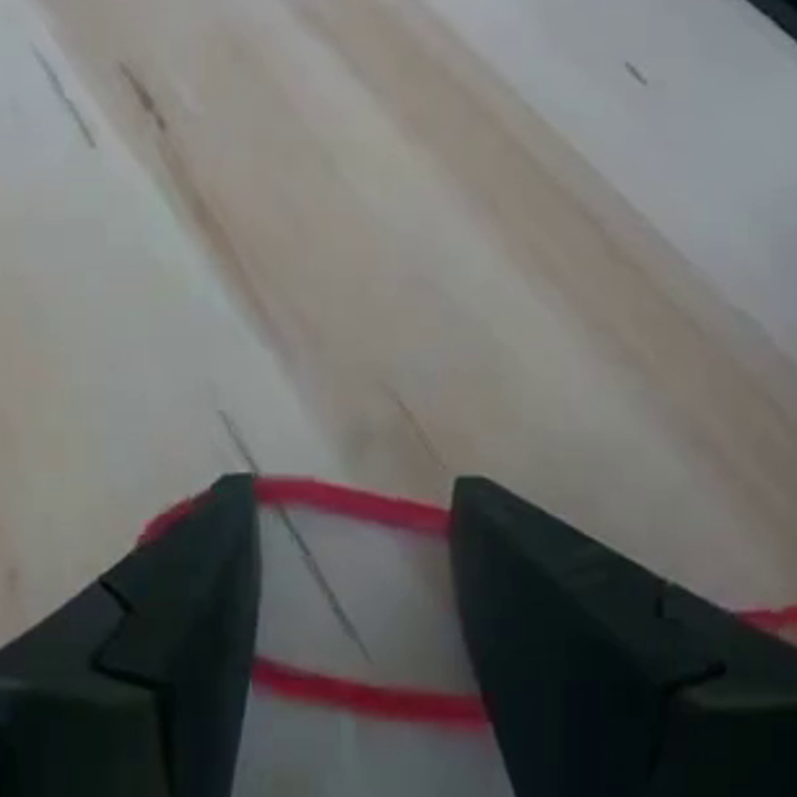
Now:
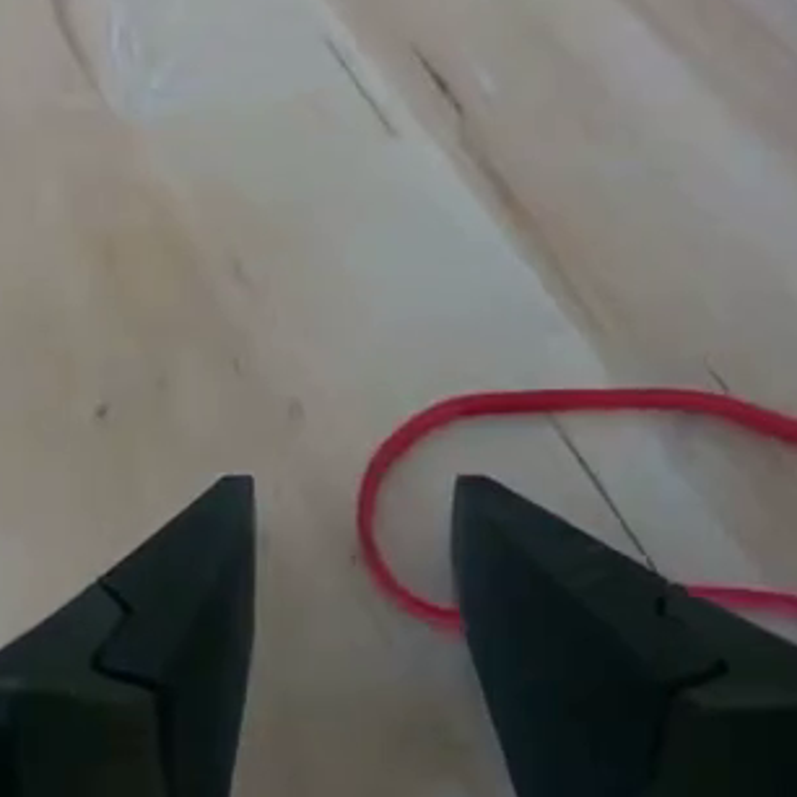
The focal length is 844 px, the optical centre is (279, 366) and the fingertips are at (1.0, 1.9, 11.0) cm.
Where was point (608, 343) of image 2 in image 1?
[300, 364]
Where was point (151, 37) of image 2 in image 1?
out of view
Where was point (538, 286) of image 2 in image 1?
[226, 296]
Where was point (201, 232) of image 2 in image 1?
out of view
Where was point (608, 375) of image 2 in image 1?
[301, 398]
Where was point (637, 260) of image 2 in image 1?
[329, 283]
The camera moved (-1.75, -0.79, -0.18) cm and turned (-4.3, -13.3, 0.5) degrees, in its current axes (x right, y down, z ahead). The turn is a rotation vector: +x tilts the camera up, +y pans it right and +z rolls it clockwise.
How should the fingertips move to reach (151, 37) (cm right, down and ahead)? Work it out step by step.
Match in image 1: out of view, so can't triangulate
Depth ≈ 15.4 cm
Right of the camera = (x − centre x) × depth / focal length = (151 − 279) × 15.4 / 844 = -2.3 cm
Down from the camera = (y − centre y) × depth / focal length = (37 − 366) × 15.4 / 844 = -6.0 cm
From the fingertips = (right, down, depth) − fingertips = (-2.3, -6.0, 15.4) − (1.0, 1.9, 11.0) = (-3.3, -7.9, 4.4) cm
Between the fingers? no
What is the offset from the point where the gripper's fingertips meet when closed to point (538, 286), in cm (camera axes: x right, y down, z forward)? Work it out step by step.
Match in image 1: (226, 296)
Lens distortion: small
Without the rotation = (226, 296) rotated by (4.3, 13.3, -0.5) degrees = (423, 230)
Parallax in x = 423 − 538 = -115 px
Pixels from centre = 423 − 279 = 144 px
Depth = (focal length × move right − pixels from centre × move ahead) / parallax = (844 × (-1.75) − 144 × (-0.18)) / (-115) = (-1477 − (-25.92)) / (-115) = -1451.08 / (-115) = 12.6 cm
Right of the camera = (x − centre x) × depth / focal length = (538 − 279) × 12.6 / 844 = 3.9 cm
Down from the camera = (y − centre y) × depth / focal length = (286 − 366) × 12.6 / 844 = -1.2 cm
From the fingertips = (right, down, depth) − fingertips = (3.9, -1.2, 12.6) − (1.0, 1.9, 11.0) = (2.9, -3.1, 1.6) cm
Between the fingers? no
